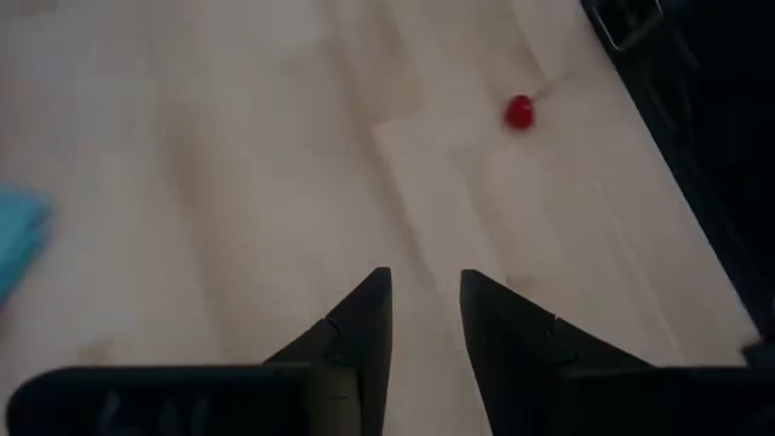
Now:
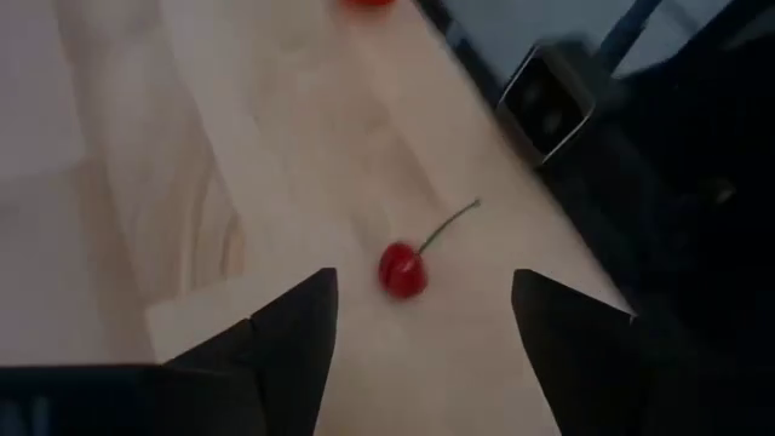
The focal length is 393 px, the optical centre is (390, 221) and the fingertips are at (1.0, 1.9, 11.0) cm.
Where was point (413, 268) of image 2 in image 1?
[530, 109]
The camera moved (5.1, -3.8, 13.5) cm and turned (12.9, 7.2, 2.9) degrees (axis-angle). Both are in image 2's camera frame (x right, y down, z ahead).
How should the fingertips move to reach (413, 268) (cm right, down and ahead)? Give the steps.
Match in image 1: (530, 109)
Lens distortion: small
Corrected for the turn = (530, 109) rotated by (-12.9, -7.2, -2.9) degrees = (469, 197)
Shift in y = 197 - 268 = -71 px
Pixels from centre = 197 - 221 = -24 px
Depth = (focal length * move down - pixels from centre * move ahead) / shift = (393 * (-3.8) - (-24) * 13.5) / (-71) = (-1493.4 - (-324)) / (-71) = -1169.4 / (-71) = 16.5 cm
Right of the camera = (x - centre x) * depth / focal length = (413 - 390) * 16.5 / 393 = 1.0 cm
Down from the camera = (y - centre y) * depth / focal length = (268 - 221) * 16.5 / 393 = 2.0 cm
From the fingertips = (right, down, depth) - fingertips = (1.0, 2.0, 16.5) - (1.0, 1.9, 11.0) = (0.0, 0.1, 5.5) cm
Is that point where the fingertips would close? no
